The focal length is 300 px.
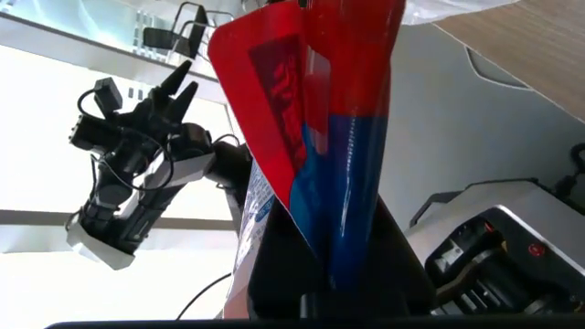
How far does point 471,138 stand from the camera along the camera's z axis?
1072 mm

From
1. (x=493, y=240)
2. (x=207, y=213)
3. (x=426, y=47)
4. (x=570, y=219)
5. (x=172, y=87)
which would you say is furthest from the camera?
(x=207, y=213)

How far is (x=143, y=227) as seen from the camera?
608 mm

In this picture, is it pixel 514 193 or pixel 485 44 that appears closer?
pixel 485 44

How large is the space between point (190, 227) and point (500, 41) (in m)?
1.693

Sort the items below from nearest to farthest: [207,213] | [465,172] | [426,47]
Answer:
[465,172], [426,47], [207,213]

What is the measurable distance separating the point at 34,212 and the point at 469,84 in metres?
1.936

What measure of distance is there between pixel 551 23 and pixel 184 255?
70.41 inches

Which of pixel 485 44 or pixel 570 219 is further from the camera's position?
pixel 570 219

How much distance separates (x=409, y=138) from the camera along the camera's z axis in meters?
1.294

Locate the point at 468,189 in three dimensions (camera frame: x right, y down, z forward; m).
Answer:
(0.570, 0.087, 0.963)

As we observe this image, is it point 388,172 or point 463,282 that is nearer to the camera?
point 463,282

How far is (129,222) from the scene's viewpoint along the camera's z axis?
59.4 cm

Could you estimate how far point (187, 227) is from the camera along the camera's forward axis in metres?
1.726

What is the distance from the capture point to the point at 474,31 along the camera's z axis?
0.391 m

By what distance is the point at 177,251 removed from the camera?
1.725 metres

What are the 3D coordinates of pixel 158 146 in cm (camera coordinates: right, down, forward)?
(-22.9, -2.7, 51.5)

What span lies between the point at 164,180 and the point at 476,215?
87.6 centimetres

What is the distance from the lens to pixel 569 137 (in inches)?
33.20

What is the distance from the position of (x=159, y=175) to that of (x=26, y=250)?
136.9cm

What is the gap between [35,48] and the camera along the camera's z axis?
6.421 ft

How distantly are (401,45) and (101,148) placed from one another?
1.365m

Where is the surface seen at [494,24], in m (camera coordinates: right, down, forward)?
(0.254, -0.173, 0.372)
